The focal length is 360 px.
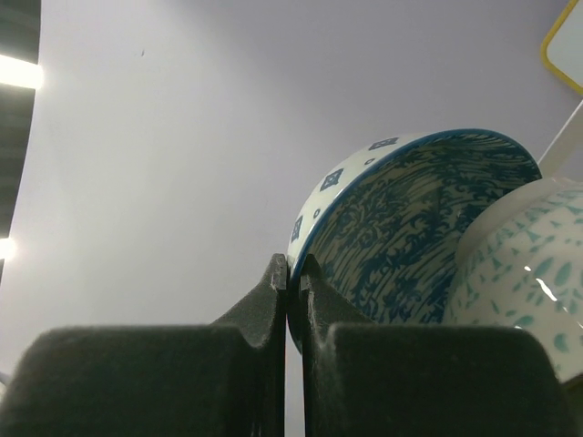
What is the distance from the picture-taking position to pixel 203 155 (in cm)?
51.9

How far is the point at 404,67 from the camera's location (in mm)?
408

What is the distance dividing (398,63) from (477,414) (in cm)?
44.1

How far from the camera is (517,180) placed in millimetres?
167

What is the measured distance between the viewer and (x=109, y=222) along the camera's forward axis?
60.3 centimetres

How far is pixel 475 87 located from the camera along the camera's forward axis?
1.267 ft

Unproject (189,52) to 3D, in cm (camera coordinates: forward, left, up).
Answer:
(49.9, 15.2, 24.1)

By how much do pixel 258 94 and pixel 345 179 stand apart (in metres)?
0.385

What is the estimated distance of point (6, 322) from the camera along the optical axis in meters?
0.747

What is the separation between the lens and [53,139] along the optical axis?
621mm

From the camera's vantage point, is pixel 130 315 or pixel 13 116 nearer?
pixel 130 315

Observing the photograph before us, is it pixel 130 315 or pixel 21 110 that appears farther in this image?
pixel 21 110

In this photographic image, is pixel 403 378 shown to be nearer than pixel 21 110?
Yes

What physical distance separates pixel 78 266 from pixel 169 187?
0.863 feet

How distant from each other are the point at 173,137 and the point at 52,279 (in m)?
0.399

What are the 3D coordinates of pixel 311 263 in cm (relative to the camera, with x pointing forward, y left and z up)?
(12.8, -0.5, -1.4)

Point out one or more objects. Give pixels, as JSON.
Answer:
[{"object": "teal-and-white bowl", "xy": [528, 264]}]

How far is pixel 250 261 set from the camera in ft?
1.706
